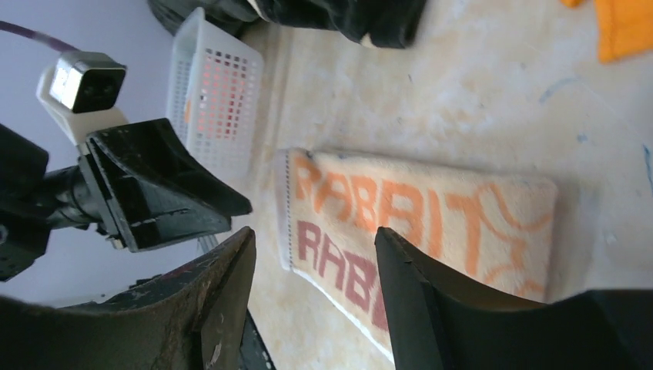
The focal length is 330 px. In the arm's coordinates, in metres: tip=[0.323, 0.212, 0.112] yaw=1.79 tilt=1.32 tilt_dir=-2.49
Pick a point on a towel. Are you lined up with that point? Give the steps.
Towel: at (472, 216)
Where the gripper would land if lowered vertically: (441, 238)
Offset right in the image ~ 0.022 m
Offset up in the image ~ 0.011 m
Image right, in the arm's axes = (cos(yaw), sin(yaw)) = (cos(1.79), sin(1.79)) = (-0.217, 0.976)
Image up, in the arm's axes = (-sin(yaw), cos(yaw)) = (-0.976, -0.217)
Move = offset right * image right + offset up * image up = 0.022 * (-0.217, 0.976) + 0.011 * (-0.976, -0.217) = (-0.016, 0.019) m
New position = tip + move = (0.323, 0.212) + (-0.016, 0.019) = (0.307, 0.231) m
Length of the move = sqrt((-0.016)**2 + 0.019**2) = 0.025 m
Lined up (within 0.02 m)? 0.025 >= 0.02, so no
